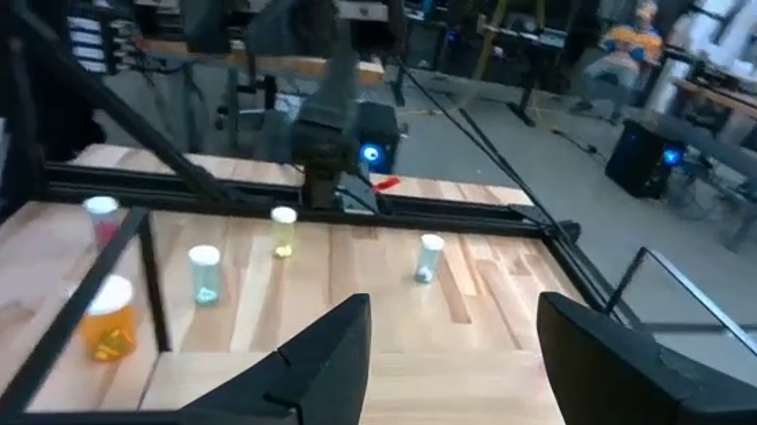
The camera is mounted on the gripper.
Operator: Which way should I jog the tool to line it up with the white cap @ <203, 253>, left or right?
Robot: left
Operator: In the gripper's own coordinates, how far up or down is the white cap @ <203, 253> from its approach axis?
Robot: down by 0.113 meters
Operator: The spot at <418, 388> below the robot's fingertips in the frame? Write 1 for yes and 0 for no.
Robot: 1
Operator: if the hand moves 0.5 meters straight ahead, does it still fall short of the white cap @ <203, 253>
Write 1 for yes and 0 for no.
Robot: 0
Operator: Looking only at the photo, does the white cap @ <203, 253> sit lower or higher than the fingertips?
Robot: higher
